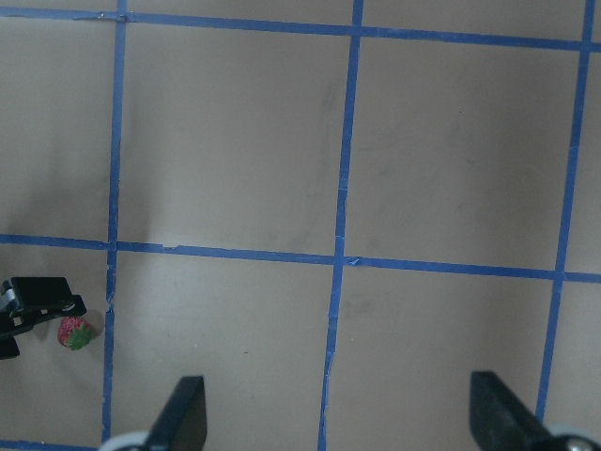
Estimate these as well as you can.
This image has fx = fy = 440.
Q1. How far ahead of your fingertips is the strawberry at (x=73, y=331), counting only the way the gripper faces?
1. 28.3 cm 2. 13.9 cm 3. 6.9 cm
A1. 1

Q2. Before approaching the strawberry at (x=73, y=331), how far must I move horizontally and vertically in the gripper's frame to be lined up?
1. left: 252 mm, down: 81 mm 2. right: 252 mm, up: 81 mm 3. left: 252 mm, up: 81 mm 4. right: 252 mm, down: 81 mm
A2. 1

